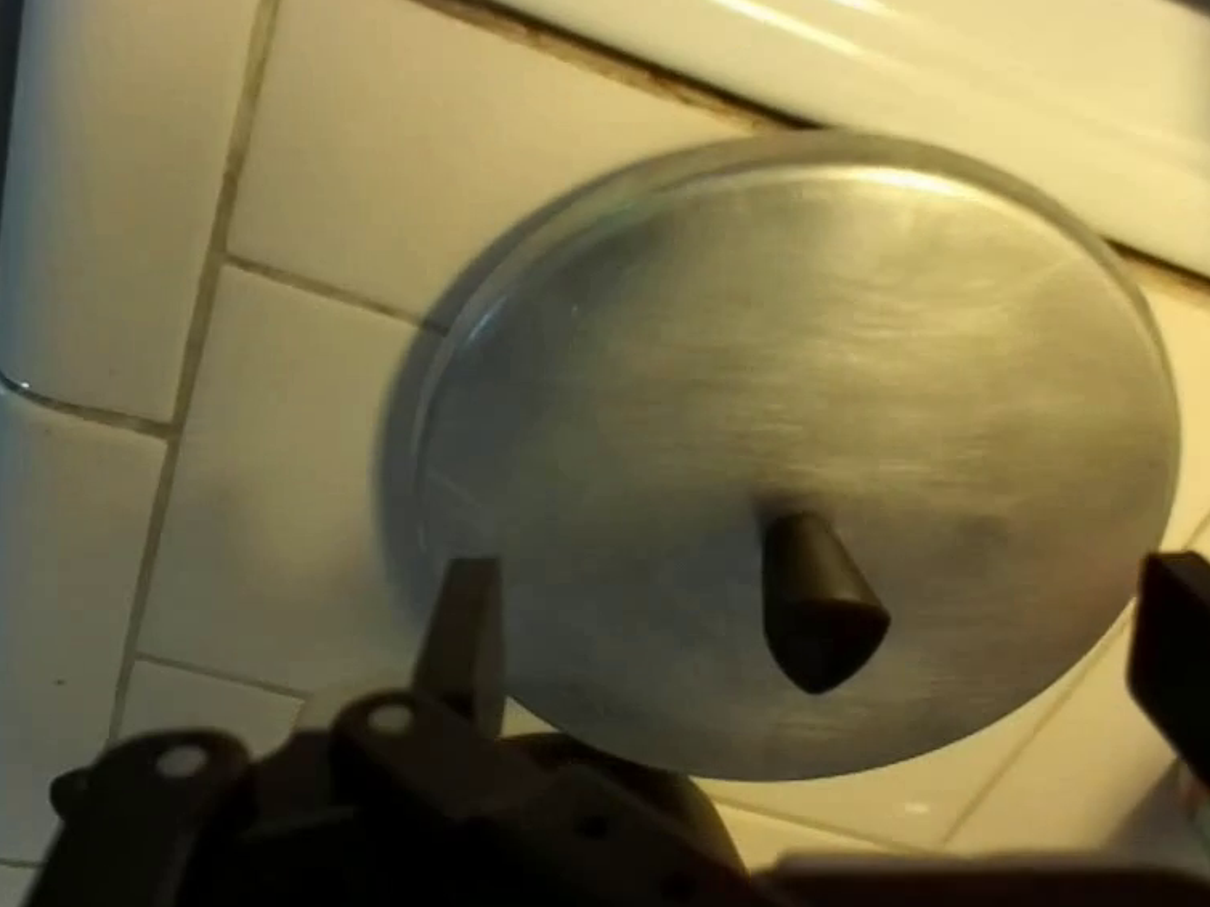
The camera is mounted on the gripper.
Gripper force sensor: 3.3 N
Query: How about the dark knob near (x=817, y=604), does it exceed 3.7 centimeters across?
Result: No
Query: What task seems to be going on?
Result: The gripper seems to be about to pick up a pot lid, or to have just put it down.
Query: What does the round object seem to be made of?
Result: It seems to be made of brushed metal.
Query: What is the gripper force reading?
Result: The gripper force sensor reads 3.3 N.
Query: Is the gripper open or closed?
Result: It is open.
